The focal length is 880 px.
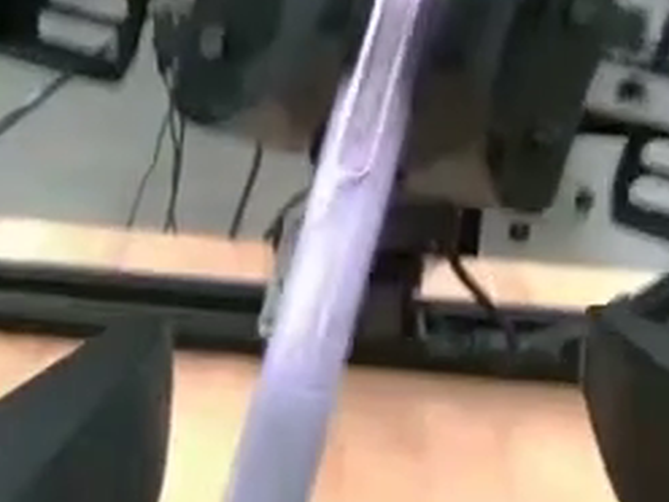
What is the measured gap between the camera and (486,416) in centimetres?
57.4

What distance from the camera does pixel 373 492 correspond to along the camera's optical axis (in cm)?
50.6

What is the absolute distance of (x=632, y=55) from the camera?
19.4cm

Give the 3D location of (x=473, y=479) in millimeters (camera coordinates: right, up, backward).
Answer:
(80, -131, -521)

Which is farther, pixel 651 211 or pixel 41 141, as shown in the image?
pixel 41 141

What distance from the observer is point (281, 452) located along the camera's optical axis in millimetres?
116

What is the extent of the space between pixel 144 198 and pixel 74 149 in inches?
21.11

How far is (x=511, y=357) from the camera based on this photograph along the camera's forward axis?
60.6 cm

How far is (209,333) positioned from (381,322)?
0.120 m

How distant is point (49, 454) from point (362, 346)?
1.794ft

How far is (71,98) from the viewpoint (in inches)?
153.07

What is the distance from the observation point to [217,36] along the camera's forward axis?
0.551ft

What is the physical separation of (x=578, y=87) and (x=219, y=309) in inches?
19.83

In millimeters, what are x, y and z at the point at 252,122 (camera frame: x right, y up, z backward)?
(-16, 25, -168)

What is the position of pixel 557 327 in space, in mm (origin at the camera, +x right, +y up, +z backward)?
(155, -53, -626)

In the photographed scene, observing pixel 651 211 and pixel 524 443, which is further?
pixel 524 443

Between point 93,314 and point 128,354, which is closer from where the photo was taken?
point 128,354

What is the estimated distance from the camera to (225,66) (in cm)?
17.1

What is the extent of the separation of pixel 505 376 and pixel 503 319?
0.041 metres

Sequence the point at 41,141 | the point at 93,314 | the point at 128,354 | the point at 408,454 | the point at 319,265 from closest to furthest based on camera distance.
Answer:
the point at 128,354 → the point at 319,265 → the point at 408,454 → the point at 93,314 → the point at 41,141

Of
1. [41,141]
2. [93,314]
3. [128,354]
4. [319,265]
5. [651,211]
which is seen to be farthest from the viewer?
[41,141]

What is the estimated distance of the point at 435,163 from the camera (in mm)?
163

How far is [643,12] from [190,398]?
1.429ft
